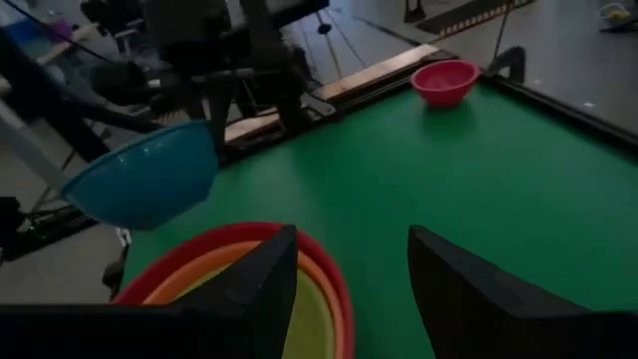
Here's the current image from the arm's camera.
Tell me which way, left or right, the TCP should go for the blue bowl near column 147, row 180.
For the blue bowl near column 147, row 180, it's left.
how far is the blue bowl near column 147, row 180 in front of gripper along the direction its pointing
Approx. 161 millimeters.
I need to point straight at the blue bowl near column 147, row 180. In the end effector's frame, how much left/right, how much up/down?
You'd move 160 millimeters left and 41 millimeters down.
